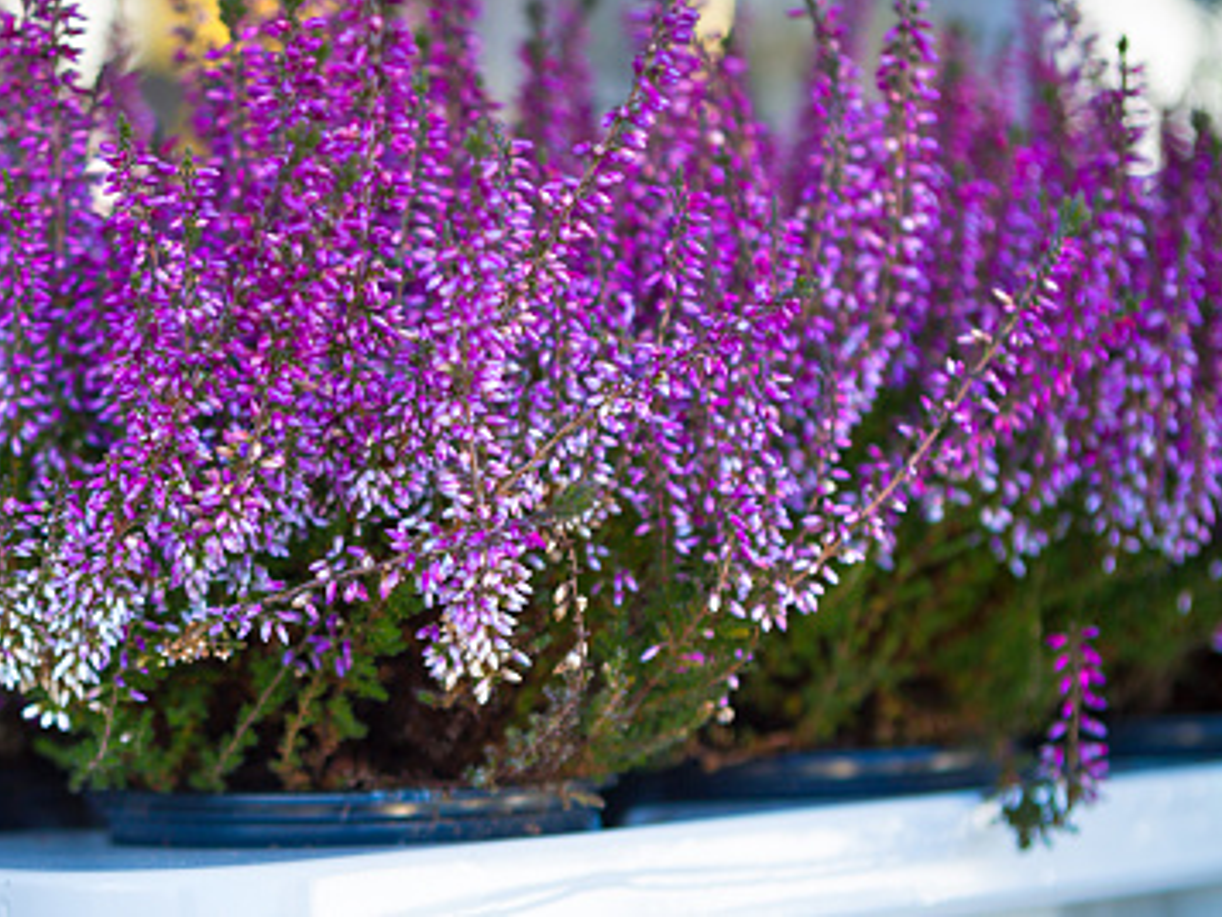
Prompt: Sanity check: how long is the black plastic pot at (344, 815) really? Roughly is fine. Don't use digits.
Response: twelve centimetres

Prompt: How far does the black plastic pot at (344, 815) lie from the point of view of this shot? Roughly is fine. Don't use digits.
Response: seventy-one centimetres

